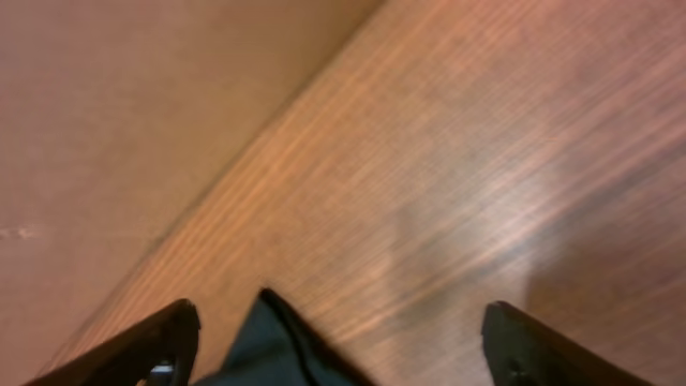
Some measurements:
> how far is the hand from the dark fabric near column 280, row 354 at the finger tips
(Unit: mm) A rough figure will do.
168 mm
